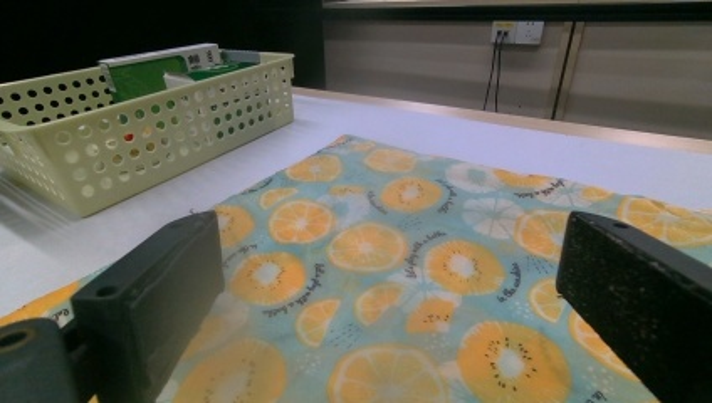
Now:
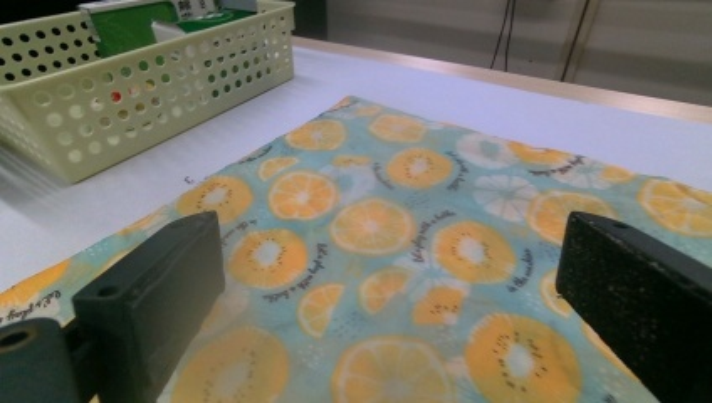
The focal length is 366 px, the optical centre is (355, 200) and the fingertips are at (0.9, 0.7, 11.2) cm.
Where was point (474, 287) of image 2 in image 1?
[465, 299]
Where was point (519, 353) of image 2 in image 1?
[510, 356]
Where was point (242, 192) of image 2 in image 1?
[244, 219]
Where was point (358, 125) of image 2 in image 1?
[353, 158]
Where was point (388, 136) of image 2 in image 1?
[382, 168]
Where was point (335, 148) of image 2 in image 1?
[331, 179]
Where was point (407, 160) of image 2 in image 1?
[399, 187]
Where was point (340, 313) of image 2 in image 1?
[336, 325]
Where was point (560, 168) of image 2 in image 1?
[543, 190]
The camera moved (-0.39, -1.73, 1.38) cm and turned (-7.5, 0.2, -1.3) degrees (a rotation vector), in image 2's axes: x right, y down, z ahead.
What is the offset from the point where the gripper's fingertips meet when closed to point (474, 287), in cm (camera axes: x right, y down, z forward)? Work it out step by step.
Same point in image 1: (465, 299)
Lens distortion: small
With the camera's turn undone = (465, 299) rotated by (7.5, -0.2, 1.3) degrees = (459, 251)
Disparity in y = 251 - 287 = -36 px
Pixels from centre = 251 - 200 = 51 px
Depth = (focal length × move down - pixels from centre × move ahead) / disparity = (366 × (-1.73) - 51 × 1.38) / (-36) = (-633.18 - 70.38) / (-36) = -703.56 / (-36) = 19.5 cm
Right of the camera = (x - centre x) × depth / focal length = (474 - 355) × 19.5 / 366 = 6.3 cm
Down from the camera = (y - centre y) × depth / focal length = (287 - 200) × 19.5 / 366 = 4.6 cm
Offset = (right, down, depth) - fingertips = (6.3, 4.6, 19.5) - (0.9, 0.7, 11.2) = (5.4, 3.9, 8.3) cm
Between the fingers? no
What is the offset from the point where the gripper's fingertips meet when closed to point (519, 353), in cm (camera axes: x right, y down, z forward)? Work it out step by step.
Same point in image 1: (510, 356)
Lens distortion: small
With the camera's turn undone = (510, 356) rotated by (7.5, -0.2, 1.3) degrees = (499, 305)
Disparity in y = 305 - 353 = -48 px
Pixels from centre = 305 - 200 = 105 px
Depth = (focal length × move down - pixels from centre × move ahead) / disparity = (366 × (-1.73) - 105 × 1.38) / (-48) = (-633.18 - 144.9) / (-48) = -778.08 / (-48) = 16.2 cm
Right of the camera = (x - centre x) × depth / focal length = (519 - 355) × 16.2 / 366 = 7.3 cm
Down from the camera = (y - centre y) × depth / focal length = (353 - 200) × 16.2 / 366 = 6.8 cm
Offset = (right, down, depth) - fingertips = (7.3, 6.8, 16.2) - (0.9, 0.7, 11.2) = (6.4, 6.1, 5.0) cm
Between the fingers? no
